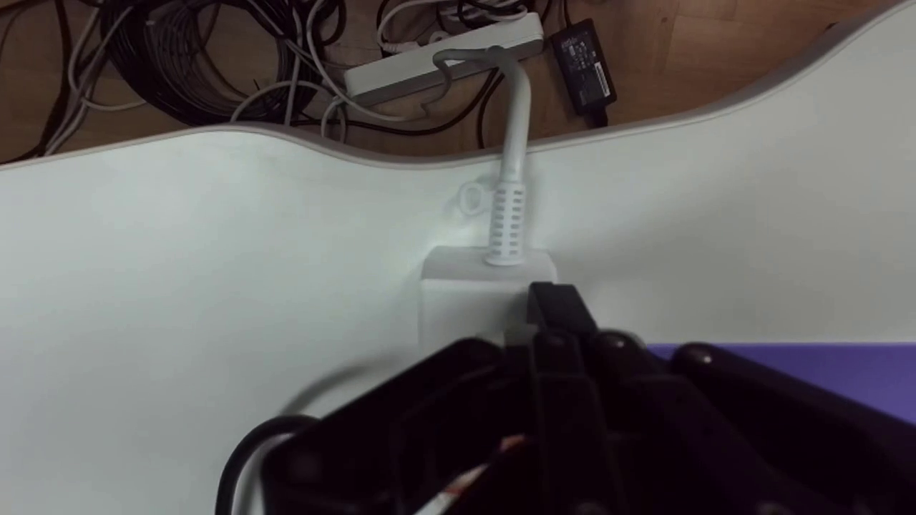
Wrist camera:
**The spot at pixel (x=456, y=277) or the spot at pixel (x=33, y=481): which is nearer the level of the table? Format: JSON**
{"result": "spot at pixel (x=33, y=481)"}

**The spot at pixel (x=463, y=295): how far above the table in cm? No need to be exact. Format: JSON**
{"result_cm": 4}

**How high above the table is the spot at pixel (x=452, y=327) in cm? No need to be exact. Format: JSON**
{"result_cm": 4}

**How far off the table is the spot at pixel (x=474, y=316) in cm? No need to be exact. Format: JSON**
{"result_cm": 4}

